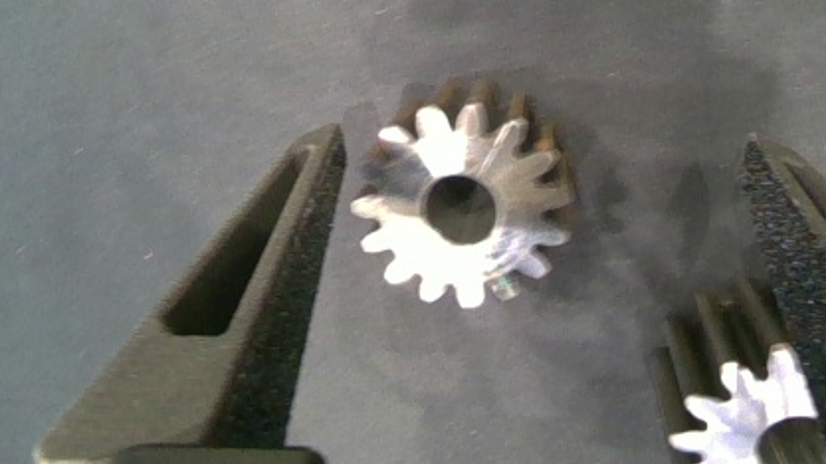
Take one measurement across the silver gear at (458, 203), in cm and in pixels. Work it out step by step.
Real span ≈ 3.8 cm
Edge pixels: (369, 168), (561, 243)
Apparent span = √((561 - 369)² + (243 - 168)²) = 206 px
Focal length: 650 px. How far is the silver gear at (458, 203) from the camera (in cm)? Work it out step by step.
Depth = focal length · real span / apparent span = 650 · 3.8 / 206 = 12.0 cm
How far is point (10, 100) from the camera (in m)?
0.155
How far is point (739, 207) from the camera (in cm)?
14.7
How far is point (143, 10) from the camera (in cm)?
14.5
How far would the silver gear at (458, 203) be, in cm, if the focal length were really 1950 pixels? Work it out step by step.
Depth = focal length · real span / apparent span = 1950 · 3.8 / 206 = 36.0 cm
